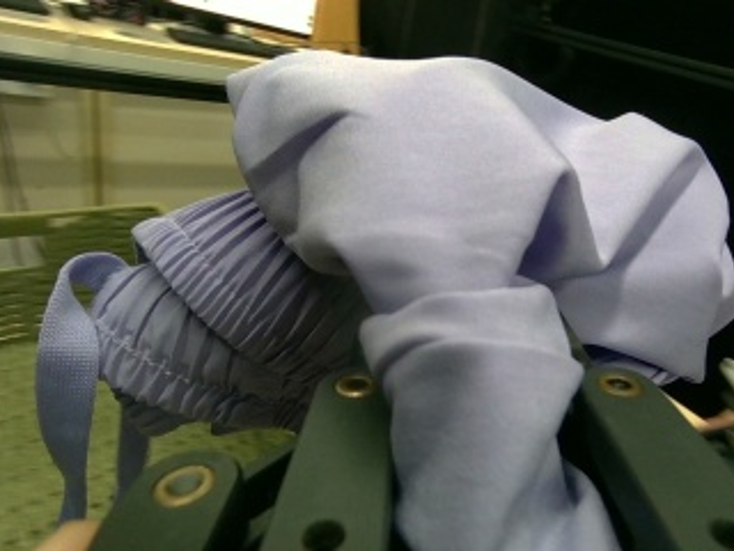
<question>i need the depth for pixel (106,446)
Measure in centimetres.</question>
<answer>36.0 centimetres.</answer>
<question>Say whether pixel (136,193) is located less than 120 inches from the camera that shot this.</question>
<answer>Yep.</answer>
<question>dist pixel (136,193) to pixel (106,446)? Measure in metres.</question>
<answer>1.310 metres.</answer>
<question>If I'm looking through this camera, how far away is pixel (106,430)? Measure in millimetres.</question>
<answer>370 millimetres.</answer>
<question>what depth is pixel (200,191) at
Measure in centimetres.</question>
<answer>162.9 centimetres.</answer>
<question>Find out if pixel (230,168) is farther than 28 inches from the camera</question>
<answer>Yep.</answer>
